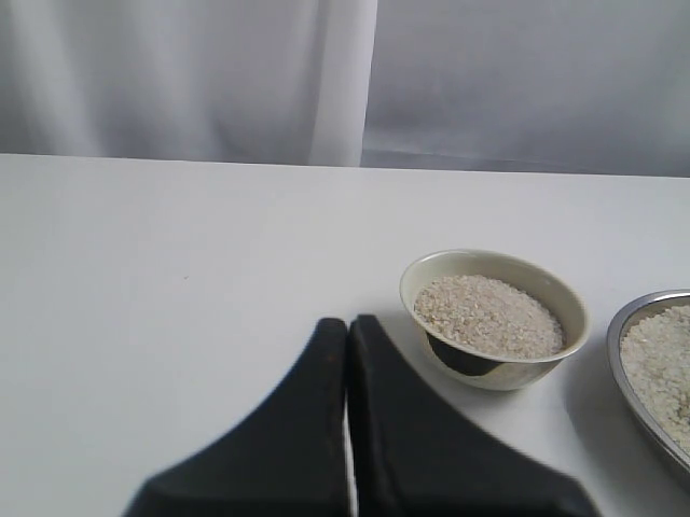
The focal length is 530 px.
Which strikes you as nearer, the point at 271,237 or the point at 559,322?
the point at 559,322

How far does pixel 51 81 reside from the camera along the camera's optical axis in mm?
637

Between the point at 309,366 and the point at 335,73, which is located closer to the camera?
the point at 309,366

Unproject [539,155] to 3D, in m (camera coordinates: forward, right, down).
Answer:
(0.753, 0.277, -0.112)

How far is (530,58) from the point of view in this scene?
67.2 cm

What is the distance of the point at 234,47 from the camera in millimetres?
628

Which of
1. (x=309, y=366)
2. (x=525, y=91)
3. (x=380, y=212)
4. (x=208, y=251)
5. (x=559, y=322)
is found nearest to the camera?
(x=309, y=366)

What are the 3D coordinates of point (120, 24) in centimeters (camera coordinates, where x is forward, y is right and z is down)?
(60.7, -25.2, -23.8)

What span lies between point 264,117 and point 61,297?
34.5cm

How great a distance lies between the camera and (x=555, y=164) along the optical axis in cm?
76.2

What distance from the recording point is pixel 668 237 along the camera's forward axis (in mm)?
547

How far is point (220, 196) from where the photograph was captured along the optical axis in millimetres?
573

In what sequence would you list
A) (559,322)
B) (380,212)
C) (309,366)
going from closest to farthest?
(309,366) < (559,322) < (380,212)

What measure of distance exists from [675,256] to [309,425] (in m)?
0.550

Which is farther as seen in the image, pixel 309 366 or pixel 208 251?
pixel 208 251

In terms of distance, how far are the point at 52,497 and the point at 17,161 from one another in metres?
0.458

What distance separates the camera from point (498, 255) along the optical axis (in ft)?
1.376

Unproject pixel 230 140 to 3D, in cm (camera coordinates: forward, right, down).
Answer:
(69.8, -14.8, -12.4)

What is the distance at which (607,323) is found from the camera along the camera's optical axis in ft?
1.387

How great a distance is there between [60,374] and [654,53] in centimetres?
73.7

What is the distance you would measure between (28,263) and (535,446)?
0.420 meters

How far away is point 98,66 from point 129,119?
7.0 centimetres

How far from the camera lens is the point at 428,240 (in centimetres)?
52.0
